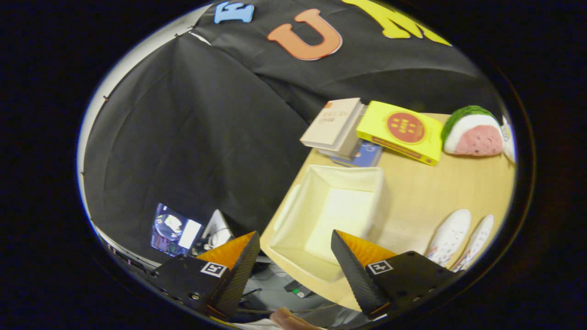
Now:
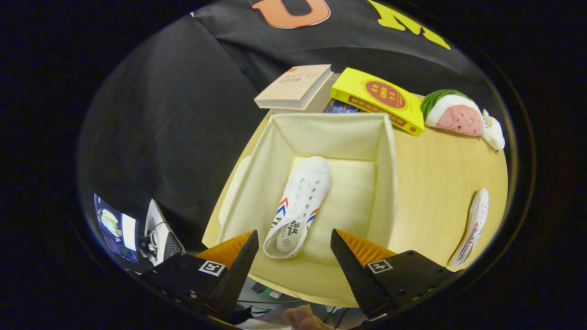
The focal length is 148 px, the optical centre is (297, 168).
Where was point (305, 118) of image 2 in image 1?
[331, 168]
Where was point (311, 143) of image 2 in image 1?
[338, 181]
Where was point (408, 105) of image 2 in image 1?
[427, 135]
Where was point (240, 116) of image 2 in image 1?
[294, 144]
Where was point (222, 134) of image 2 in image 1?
[280, 159]
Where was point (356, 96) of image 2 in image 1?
[377, 137]
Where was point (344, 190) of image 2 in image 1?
[361, 215]
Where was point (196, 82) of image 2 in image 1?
[249, 117]
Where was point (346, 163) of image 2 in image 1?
[366, 194]
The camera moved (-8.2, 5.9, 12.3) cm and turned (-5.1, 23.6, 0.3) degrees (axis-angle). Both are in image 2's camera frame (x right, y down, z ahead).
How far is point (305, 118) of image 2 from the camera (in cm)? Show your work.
Same point in image 1: (331, 168)
Lens distortion: too large to triangulate
Depth by eye ≈ 21.7 cm
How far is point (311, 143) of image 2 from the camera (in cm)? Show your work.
Same point in image 1: (338, 181)
Lens distortion: small
Corrected for the turn = (338, 181) rotated by (5.1, -23.6, -0.3) degrees = (276, 167)
Parallax in x = 276 - 311 = -35 px
Pixels from centre = 276 - 297 = -21 px
Depth = (focal length · move right - pixels from centre · move ahead) / parallax = (148 · (-8.2) - (-21) · 12.3) / (-35) = (-1213.6 - (-258.3)) / (-35) = -955.3 / (-35) = 27.3 cm
